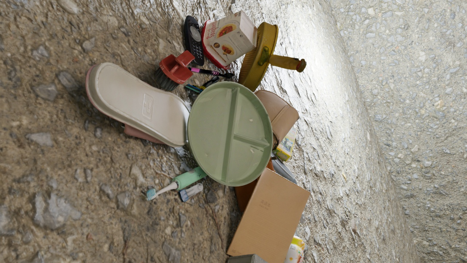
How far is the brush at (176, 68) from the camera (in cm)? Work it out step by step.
Edge pixels: (155, 81), (194, 57)
Real span across the line of sight: about 9.2 cm
Apparent span = sqrt((194 - 155)^2 + (81 - 57)^2) = 46 px
Focal length: about 330 px
Depth = focal length * real span / apparent span = 330 * 9.2 / 46 = 66.0 cm
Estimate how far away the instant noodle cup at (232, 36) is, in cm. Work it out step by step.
Edge pixels: (204, 54), (250, 19)
Real span across the line of sight: about 15.1 cm
Apparent span = sqrt((250 - 204)^2 + (54 - 19)^2) = 58 px
Depth = focal length * real span / apparent span = 330 * 15.1 / 58 = 85.9 cm
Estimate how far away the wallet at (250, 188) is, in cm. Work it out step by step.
Edge pixels: (271, 157), (237, 202)
Real span across the line of sight: about 13.9 cm
Apparent span = sqrt((271 - 237)^2 + (202 - 157)^2) = 56 px
Depth = focal length * real span / apparent span = 330 * 13.9 / 56 = 81.9 cm
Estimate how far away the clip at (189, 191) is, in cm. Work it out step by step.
Edge pixels: (179, 197), (203, 188)
Real span across the line of sight: about 5.1 cm
Apparent span = sqrt((203 - 179)^2 + (197 - 188)^2) = 26 px
Depth = focal length * real span / apparent span = 330 * 5.1 / 26 = 64.7 cm
